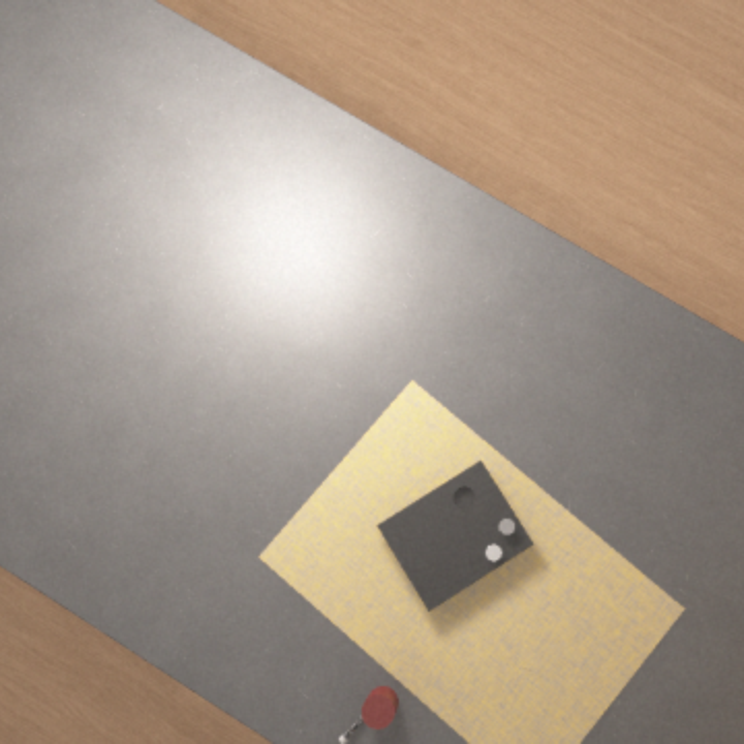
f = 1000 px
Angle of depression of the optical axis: 78°
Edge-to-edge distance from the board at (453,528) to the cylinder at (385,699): 95 millimeters
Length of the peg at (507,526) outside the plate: 11 millimeters
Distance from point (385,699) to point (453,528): 202 millimeters
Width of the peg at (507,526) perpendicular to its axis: 18 millimeters
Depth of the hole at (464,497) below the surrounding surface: 6 millimeters
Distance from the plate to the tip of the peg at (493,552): 6 millimeters
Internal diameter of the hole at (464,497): 25 millimeters
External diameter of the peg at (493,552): 18 millimeters
